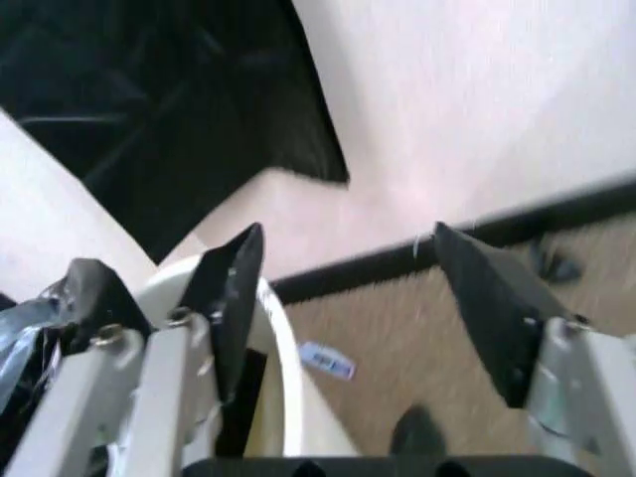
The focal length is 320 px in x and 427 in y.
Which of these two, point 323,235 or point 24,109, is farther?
point 323,235

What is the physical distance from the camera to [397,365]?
44.1 centimetres

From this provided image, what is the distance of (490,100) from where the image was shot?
1.119ft

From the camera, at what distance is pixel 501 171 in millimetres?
395

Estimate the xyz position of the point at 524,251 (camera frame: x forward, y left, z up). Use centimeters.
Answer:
(43.3, -28.5, -1.3)

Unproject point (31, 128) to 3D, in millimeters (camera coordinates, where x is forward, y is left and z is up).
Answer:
(314, 278, 81)

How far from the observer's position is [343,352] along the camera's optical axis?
0.48 m

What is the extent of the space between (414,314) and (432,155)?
173 mm

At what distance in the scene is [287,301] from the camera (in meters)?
0.57

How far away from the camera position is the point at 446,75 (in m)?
0.33

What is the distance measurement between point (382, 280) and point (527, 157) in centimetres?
23.2

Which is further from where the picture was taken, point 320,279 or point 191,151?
point 320,279

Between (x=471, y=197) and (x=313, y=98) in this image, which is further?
(x=471, y=197)

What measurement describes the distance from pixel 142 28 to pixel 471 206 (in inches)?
16.00

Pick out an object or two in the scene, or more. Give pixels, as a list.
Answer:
- bag (56,308)

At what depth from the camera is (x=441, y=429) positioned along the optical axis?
382mm

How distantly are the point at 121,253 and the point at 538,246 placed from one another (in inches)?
25.02

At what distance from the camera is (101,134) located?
1.086 ft
